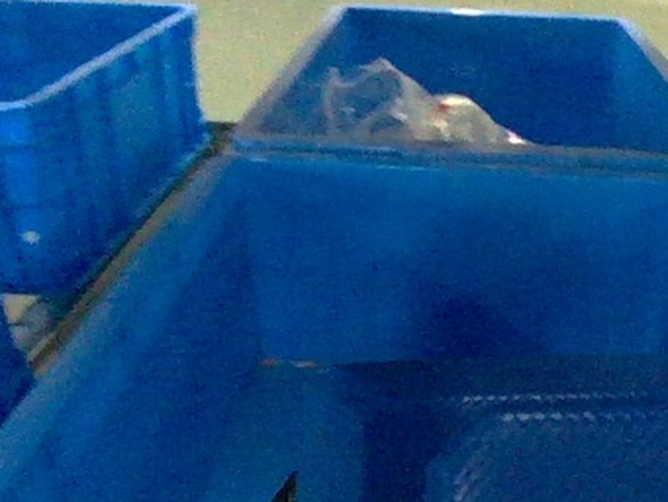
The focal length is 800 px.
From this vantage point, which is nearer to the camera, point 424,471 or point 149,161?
point 424,471

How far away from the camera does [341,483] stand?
6.6cm

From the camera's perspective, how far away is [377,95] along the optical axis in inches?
29.71

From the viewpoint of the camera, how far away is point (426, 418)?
6.6 cm

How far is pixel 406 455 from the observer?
6.5cm

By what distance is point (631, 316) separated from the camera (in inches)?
20.11

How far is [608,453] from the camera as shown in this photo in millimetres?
64

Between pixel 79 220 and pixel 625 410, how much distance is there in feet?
2.203

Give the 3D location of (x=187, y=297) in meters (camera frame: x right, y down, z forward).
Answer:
(-0.075, 0.025, 0.427)

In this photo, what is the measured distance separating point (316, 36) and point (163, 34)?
6.59 inches

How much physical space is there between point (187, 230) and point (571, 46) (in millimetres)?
634

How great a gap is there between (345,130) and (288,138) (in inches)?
6.84

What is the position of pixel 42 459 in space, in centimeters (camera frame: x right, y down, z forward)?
(-9.8, 7.2, 28.2)

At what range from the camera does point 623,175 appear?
1.585ft

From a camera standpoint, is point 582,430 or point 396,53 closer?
point 582,430

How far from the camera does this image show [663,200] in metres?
0.478

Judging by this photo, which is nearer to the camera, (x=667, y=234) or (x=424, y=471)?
(x=424, y=471)

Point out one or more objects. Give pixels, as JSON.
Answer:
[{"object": "blue bin", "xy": [110, 467]}]
